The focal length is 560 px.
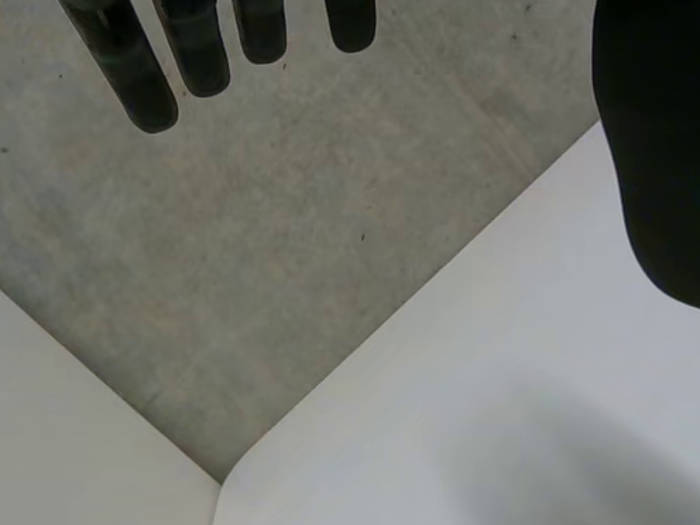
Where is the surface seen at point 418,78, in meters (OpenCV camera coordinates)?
(0.084, -0.227, 0.671)

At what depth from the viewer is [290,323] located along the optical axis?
71.4 centimetres

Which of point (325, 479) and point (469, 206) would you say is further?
point (469, 206)

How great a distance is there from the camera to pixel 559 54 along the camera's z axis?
0.680 metres

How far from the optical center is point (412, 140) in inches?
26.94

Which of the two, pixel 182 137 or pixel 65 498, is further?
pixel 182 137

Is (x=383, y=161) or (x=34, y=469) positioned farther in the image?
(x=383, y=161)

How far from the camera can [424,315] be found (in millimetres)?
633

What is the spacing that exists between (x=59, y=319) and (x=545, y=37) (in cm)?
69.6

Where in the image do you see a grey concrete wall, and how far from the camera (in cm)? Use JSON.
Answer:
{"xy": [302, 247], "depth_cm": 69.7}

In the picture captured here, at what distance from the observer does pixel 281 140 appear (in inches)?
26.38

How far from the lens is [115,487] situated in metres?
0.570

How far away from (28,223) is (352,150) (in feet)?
1.303

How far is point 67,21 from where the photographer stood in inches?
24.49

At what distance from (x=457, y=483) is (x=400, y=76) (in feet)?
1.581

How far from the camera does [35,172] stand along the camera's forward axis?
65.2cm

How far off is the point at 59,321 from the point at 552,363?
582 millimetres

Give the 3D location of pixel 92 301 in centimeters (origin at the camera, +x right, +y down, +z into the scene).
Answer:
(-31.6, 4.7, 68.6)
